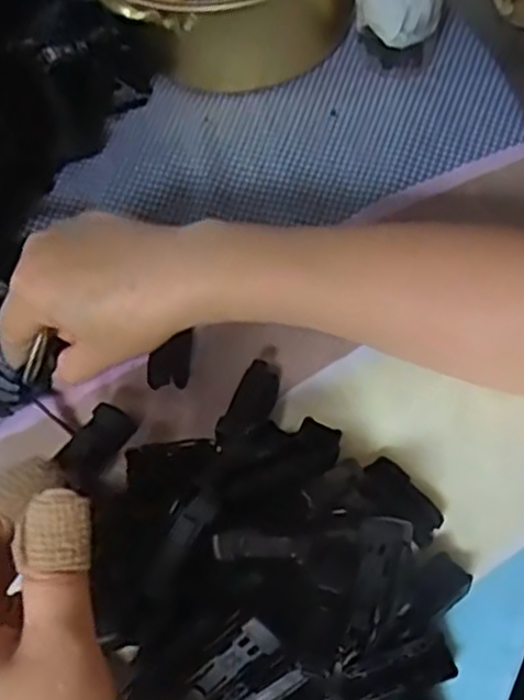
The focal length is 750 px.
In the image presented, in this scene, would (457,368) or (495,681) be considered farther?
(457,368)

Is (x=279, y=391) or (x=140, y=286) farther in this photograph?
(x=279, y=391)

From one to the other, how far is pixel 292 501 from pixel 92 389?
0.527 ft

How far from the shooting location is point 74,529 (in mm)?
242

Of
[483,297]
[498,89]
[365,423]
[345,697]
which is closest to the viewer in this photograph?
[345,697]

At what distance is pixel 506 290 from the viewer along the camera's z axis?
342mm

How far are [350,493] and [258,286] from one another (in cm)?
10.7

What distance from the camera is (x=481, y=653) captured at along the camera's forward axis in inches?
12.09

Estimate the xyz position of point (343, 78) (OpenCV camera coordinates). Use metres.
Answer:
(0.060, -0.187, 0.557)

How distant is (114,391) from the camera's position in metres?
0.424

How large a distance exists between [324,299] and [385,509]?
10.4cm

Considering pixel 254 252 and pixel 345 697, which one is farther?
pixel 254 252

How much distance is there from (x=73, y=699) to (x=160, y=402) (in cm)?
21.0

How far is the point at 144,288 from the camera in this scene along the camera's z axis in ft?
1.163

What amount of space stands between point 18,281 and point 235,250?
0.103m

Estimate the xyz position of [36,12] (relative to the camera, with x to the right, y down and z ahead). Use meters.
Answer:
(-0.139, -0.209, 0.534)

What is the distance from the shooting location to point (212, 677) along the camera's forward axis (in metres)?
0.286

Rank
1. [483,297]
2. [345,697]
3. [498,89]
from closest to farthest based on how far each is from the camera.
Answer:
[345,697], [483,297], [498,89]

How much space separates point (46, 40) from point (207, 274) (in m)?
0.262

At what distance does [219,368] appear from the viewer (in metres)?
0.423

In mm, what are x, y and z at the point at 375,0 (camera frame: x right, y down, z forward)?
(75, -220, 512)

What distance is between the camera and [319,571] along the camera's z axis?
30.1 centimetres

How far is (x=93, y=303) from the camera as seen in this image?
14.21 inches
